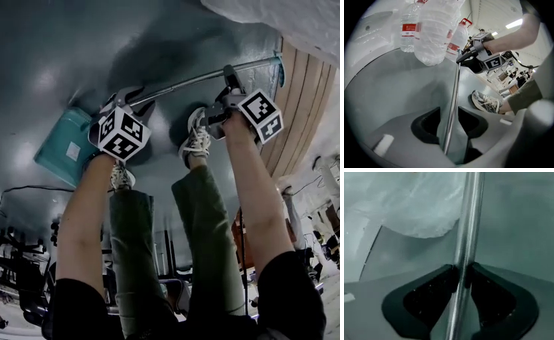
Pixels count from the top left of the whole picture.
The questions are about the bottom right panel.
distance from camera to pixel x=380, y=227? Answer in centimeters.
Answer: 65.0 cm.
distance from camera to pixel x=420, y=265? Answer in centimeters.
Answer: 35.6 cm.
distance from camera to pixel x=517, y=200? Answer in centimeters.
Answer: 16.9 cm.
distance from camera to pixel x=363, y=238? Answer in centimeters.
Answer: 63.7 cm.
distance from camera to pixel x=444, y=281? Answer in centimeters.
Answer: 10.2 cm.
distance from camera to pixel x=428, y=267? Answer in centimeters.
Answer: 33.1 cm.
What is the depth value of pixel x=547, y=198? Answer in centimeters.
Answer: Somewhere near 13.2 cm.
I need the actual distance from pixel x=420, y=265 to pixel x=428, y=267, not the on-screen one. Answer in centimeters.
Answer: ~3.7 cm
